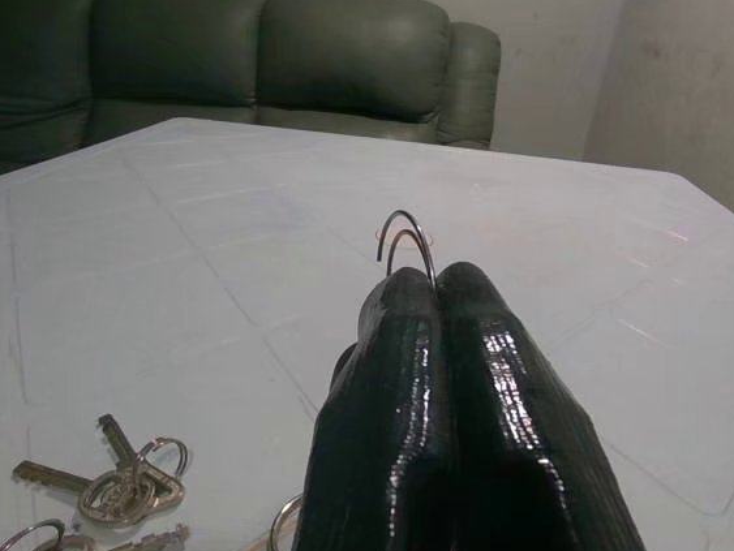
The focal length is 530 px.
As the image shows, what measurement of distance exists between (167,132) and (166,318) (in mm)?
492

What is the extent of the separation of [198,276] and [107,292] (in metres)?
0.052

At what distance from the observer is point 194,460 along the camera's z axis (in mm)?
205

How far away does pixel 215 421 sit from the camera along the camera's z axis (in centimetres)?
22.5

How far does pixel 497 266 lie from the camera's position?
40.1 centimetres

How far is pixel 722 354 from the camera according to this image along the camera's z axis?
1.023 feet

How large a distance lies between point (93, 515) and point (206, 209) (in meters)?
0.306

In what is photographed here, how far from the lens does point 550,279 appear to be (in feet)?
1.280

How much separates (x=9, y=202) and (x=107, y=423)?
0.293 meters

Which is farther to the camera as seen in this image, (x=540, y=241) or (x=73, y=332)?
(x=540, y=241)

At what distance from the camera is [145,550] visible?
0.553 feet

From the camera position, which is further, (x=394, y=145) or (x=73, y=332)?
(x=394, y=145)

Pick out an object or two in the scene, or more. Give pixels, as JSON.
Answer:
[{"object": "thin wire hook", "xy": [429, 262]}]

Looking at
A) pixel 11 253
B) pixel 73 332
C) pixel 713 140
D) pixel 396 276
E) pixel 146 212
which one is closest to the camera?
pixel 396 276

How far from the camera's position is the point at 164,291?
1.052 feet

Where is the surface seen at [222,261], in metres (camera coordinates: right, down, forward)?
(-0.099, -0.010, 0.365)

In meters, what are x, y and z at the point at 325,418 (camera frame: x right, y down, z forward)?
(-0.005, 0.018, 0.066)

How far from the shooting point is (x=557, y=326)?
32.6 cm
